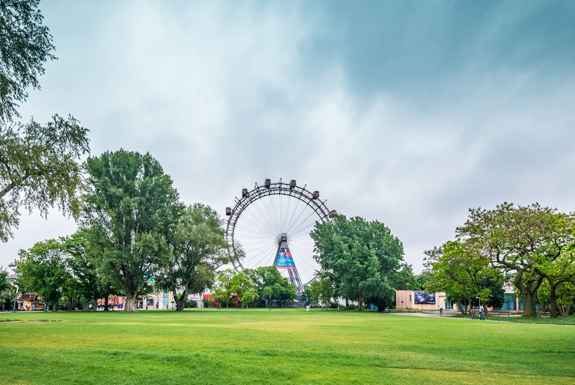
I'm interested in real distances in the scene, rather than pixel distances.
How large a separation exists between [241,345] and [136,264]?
33987mm

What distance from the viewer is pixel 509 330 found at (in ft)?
66.8

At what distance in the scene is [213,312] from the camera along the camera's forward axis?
174ft

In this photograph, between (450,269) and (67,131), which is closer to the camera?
(67,131)

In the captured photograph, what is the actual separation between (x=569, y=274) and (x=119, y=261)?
143 feet

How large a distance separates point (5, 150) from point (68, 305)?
66.0 meters

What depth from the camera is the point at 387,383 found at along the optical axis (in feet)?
24.0

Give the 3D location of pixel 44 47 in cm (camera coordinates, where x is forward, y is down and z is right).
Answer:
(1305, -458, -770)

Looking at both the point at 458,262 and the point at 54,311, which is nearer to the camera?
the point at 458,262

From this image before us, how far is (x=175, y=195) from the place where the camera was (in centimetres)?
4916

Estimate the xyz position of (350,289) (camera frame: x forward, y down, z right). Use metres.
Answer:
(54.42, 13.63, 8.76)

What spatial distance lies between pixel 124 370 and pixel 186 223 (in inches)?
1853

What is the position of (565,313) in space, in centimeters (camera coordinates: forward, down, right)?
(5256, 1652, 3789)

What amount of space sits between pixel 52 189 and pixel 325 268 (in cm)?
4820

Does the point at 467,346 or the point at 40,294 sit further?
the point at 40,294

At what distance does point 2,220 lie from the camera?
15279 millimetres

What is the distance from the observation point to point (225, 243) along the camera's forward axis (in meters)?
56.8

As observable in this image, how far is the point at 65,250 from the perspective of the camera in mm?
55542

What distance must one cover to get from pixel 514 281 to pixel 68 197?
130 ft

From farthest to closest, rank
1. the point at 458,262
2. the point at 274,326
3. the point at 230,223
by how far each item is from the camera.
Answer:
the point at 230,223 > the point at 458,262 > the point at 274,326

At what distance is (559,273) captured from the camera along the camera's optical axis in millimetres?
37254

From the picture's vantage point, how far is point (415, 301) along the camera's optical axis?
249 feet

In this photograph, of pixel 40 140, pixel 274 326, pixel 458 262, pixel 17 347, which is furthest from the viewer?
pixel 458 262
